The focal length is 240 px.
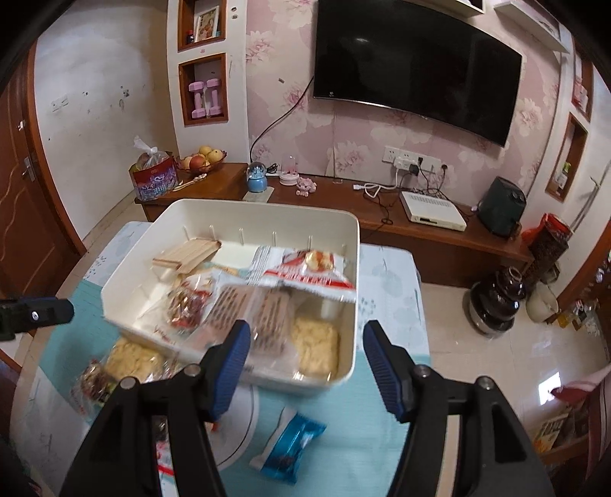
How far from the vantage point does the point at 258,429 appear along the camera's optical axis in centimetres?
20.3

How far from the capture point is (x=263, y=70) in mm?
858

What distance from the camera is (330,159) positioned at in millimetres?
1183

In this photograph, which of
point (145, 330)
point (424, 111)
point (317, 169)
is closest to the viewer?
point (145, 330)

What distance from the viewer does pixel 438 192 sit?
115.4 centimetres

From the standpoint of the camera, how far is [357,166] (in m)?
1.184

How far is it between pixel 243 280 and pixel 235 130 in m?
1.059

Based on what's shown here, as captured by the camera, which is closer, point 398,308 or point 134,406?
point 134,406

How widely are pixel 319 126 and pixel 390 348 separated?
1219mm

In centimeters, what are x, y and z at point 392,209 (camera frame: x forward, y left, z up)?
(104.9, -41.4, 25.7)

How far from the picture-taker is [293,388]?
0.664 ft

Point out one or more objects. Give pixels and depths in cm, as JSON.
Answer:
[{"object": "blue wrapped snack", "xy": [290, 445], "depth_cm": 17.7}, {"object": "blue globe", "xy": [256, 177], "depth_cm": 106.6}, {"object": "white box", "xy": [433, 212], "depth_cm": 99.4}, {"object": "fruit bowl", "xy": [202, 158], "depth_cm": 94.7}, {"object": "white bin", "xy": [126, 275], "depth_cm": 25.8}, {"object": "wooden TV cabinet", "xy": [382, 218], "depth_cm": 99.7}]

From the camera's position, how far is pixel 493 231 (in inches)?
39.42

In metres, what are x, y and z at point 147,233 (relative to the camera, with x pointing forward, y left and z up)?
(0.295, 0.243, 0.046)

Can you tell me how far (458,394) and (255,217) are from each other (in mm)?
348

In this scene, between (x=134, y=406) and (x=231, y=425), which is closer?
(x=134, y=406)

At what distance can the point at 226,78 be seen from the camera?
0.821m

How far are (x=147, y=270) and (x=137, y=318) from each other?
76mm
